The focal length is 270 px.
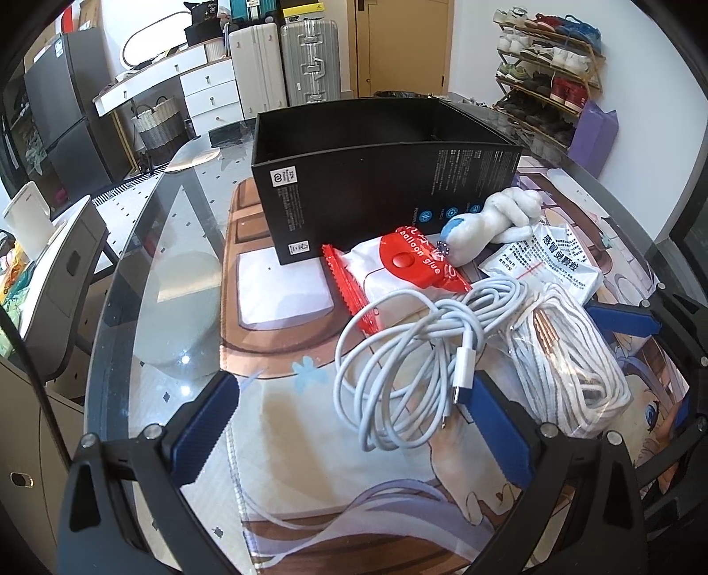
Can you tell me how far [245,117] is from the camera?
1.394m

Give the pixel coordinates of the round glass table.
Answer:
[146, 274]

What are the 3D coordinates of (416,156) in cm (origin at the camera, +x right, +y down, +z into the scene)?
(3.6, -7.7, 13.6)

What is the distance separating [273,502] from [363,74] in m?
2.531

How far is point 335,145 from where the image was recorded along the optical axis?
0.736ft

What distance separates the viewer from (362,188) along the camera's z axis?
14.5 centimetres

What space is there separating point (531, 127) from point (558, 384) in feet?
5.755

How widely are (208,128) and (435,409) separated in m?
1.966

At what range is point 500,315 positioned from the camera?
4.52 inches

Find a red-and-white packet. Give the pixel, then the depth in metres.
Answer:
[398,274], 0.140 metres

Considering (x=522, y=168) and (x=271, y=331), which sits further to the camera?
(x=522, y=168)

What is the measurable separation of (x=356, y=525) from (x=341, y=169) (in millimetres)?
174

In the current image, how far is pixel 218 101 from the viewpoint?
1.238 metres

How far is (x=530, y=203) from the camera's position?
0.147m

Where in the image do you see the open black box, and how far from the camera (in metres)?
(381, 177), 0.143 metres

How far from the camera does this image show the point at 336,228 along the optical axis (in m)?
0.164

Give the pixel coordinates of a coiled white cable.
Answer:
[407, 367]

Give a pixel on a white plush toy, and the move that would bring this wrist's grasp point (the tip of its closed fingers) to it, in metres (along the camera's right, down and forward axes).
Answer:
(491, 221), offset (0.089, -0.081, 0.023)

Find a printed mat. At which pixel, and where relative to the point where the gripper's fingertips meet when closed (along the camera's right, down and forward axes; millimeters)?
(283,398), offset (-34, 17, -6)

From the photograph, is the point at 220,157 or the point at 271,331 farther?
the point at 220,157

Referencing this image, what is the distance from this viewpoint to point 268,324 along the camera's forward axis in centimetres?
15.0

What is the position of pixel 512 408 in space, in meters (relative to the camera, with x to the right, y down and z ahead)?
(0.054, 0.039, 0.075)
